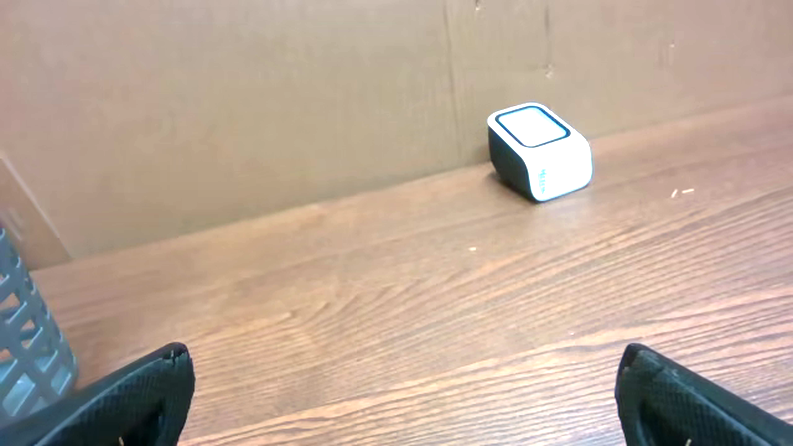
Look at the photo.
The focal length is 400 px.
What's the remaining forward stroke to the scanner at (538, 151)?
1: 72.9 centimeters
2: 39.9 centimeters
2
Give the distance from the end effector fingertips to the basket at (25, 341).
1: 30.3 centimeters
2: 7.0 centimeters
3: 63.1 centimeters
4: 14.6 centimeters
1
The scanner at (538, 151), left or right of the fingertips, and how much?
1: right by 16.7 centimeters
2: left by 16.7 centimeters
1
